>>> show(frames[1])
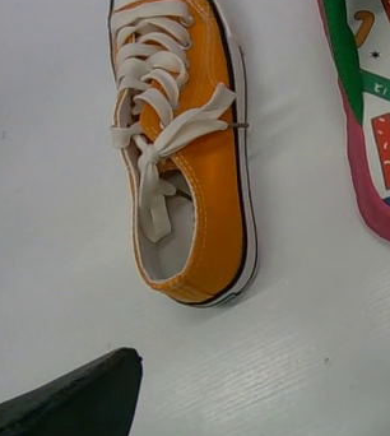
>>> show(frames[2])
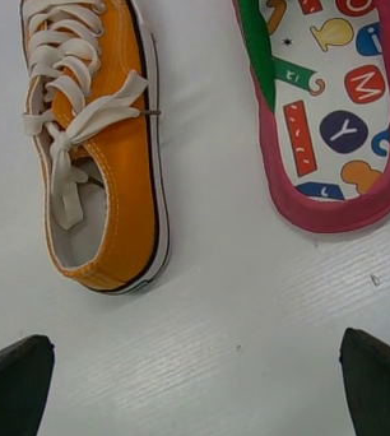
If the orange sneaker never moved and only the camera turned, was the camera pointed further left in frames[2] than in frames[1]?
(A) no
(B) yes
A
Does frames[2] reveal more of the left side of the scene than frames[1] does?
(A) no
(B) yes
A
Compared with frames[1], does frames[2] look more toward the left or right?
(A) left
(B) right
B
